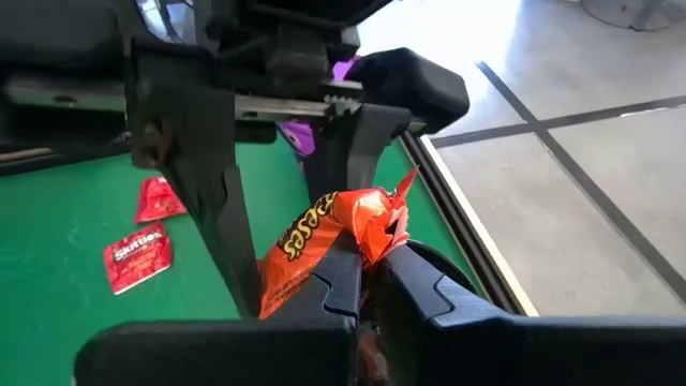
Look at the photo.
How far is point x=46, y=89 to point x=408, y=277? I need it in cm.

They're about 12.5 cm apart.

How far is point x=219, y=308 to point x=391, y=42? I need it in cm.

They're about 239.3 cm apart.

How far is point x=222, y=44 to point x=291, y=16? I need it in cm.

They're about 2.8 cm apart.

